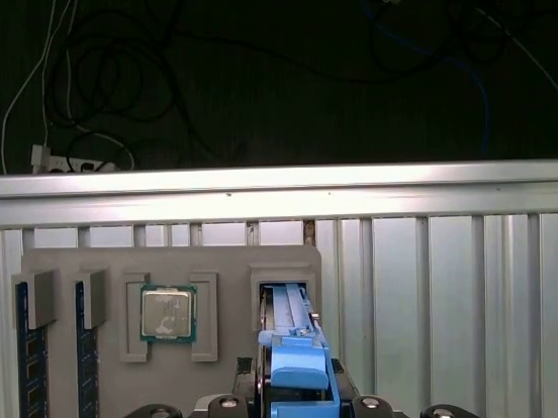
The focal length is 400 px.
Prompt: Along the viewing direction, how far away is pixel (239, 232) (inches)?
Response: ~11.1 in

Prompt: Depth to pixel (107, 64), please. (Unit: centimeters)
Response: ~112.1 cm

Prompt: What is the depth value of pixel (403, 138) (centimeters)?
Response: ~113.9 cm

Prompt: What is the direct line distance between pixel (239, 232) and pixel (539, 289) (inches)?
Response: ~8.7 in

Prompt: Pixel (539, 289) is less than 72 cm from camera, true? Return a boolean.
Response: true

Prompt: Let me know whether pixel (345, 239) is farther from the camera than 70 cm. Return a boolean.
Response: false

